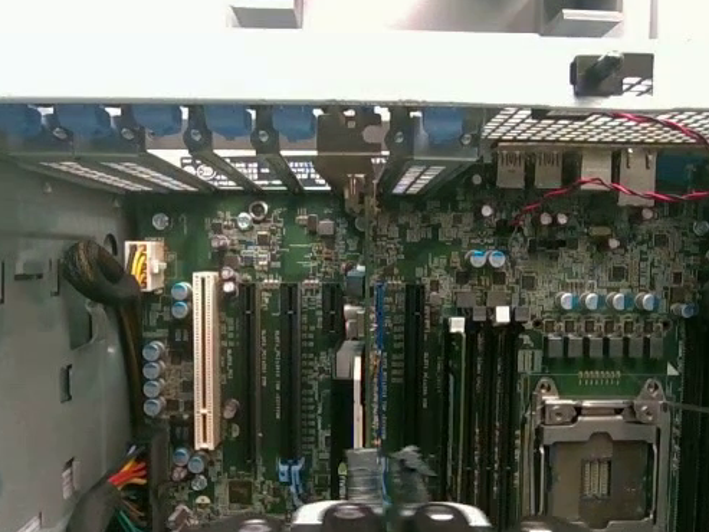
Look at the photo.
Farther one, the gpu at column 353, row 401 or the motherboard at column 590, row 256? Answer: the motherboard
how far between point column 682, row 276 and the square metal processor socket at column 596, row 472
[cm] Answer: about 10.9 centimetres
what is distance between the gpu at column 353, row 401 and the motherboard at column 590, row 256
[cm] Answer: about 15.1 centimetres
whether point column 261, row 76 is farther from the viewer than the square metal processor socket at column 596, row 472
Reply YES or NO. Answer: NO
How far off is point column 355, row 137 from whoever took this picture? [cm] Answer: about 16.9 centimetres
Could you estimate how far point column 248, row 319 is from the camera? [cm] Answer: about 27.8 centimetres
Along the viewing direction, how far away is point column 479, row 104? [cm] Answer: about 13.3 centimetres
